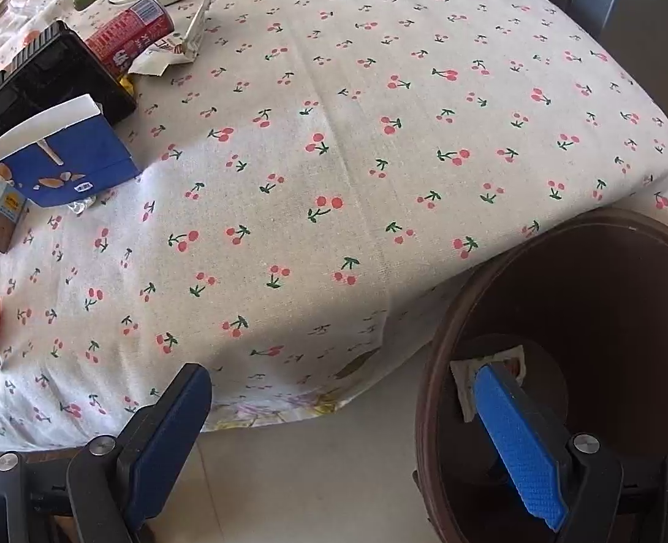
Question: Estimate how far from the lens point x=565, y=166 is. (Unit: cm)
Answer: Estimated at 18.2 centimeters.

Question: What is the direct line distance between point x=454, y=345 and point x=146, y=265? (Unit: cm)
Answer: Roughly 17.1 centimeters.

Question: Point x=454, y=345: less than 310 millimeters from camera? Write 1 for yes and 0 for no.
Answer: 1

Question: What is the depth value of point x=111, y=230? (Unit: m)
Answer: 0.218 meters, roughly.

